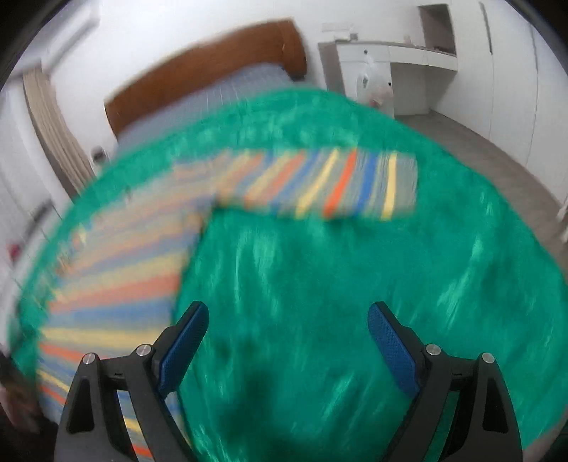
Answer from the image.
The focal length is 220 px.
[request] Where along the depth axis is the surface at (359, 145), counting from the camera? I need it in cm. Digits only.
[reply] 28.6
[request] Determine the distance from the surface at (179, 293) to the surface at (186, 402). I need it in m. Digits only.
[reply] 0.102
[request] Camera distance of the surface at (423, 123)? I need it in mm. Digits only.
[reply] 1440
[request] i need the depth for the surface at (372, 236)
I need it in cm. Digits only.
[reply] 17.7
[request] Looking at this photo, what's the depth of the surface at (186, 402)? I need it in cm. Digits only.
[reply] 11.7
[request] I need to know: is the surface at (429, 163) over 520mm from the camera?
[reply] no
